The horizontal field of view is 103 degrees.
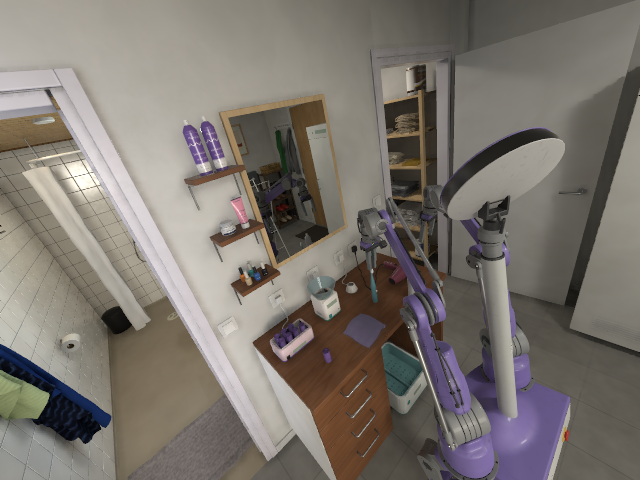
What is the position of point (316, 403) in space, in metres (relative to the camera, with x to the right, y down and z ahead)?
(-0.014, 0.633, 0.985)

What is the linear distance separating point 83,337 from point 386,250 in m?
2.926

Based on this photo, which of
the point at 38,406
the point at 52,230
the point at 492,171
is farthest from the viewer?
the point at 52,230

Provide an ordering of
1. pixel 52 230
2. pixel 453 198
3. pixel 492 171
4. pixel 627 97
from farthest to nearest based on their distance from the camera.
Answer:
pixel 52 230, pixel 627 97, pixel 453 198, pixel 492 171

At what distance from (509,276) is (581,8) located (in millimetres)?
1959

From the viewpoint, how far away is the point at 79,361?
82.20 inches

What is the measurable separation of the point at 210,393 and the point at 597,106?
339.6 cm

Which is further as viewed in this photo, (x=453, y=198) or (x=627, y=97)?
(x=627, y=97)

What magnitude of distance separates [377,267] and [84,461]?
82.45 inches

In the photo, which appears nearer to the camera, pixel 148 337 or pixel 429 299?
pixel 429 299

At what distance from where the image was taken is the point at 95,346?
2.571 meters

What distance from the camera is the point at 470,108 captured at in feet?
6.541

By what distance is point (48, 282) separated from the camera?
2357mm

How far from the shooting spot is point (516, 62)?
1.705 m

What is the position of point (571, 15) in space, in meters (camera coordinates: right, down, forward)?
(1.640, -1.464, 1.659)

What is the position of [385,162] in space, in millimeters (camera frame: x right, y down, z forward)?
(444, -525, 1724)

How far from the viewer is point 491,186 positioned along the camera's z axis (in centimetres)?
52.9

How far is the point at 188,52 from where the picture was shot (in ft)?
2.968

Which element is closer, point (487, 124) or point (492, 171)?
point (492, 171)

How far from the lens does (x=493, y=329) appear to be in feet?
2.361

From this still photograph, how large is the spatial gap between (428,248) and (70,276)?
13.859 ft

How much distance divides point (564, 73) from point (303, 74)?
1.659 metres

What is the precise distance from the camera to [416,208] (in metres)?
2.906
